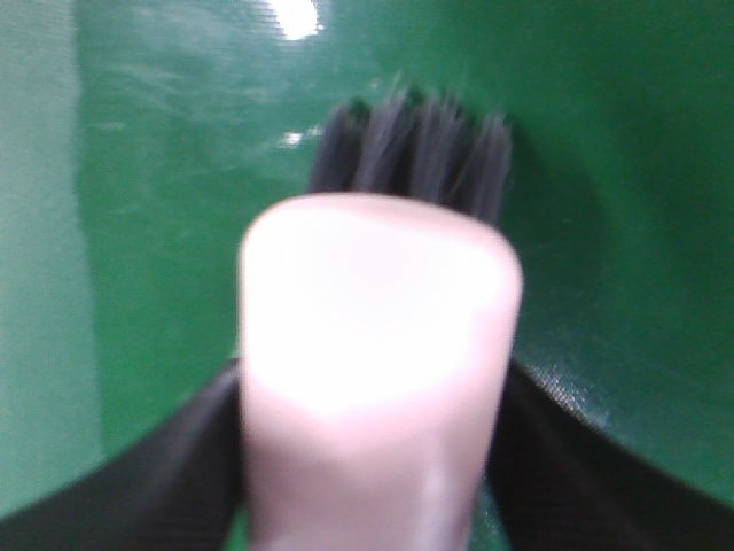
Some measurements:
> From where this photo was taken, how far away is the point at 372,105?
12.3 cm.
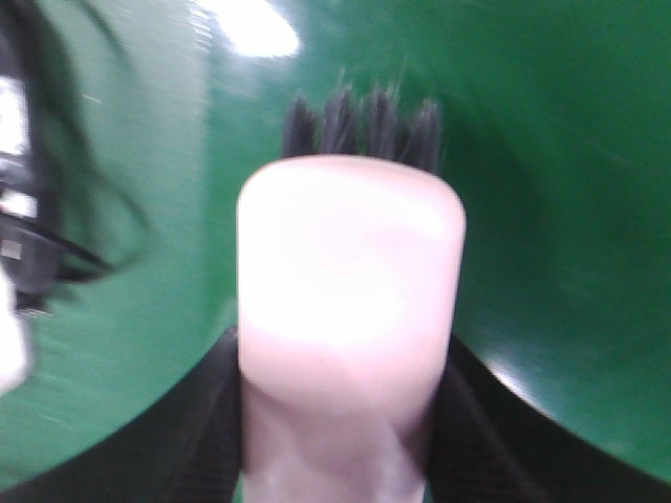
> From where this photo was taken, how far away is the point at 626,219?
17.4 cm.
